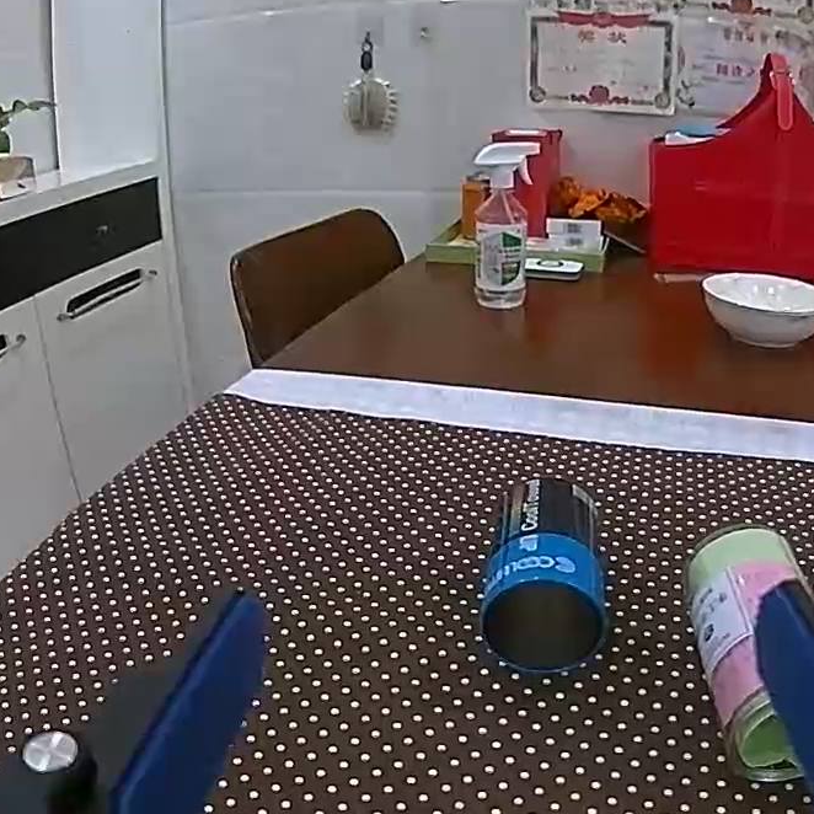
If the spray bottle at [503, 230] tows the pink-and-green cup at [728, 642] behind it, which way is the pair heading in the image, right or left? Format: JSON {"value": "left"}
Numbering the items starting from the image's left edge, which gets number 1, the blue cup at [544, 593] or the pink-and-green cup at [728, 642]? Format: JSON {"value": "the blue cup"}
In a depth map where nearer surfaces are rendered brighter, which of the spray bottle at [503, 230] or the pink-and-green cup at [728, 642] would appear brighter? Format: JSON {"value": "the pink-and-green cup"}
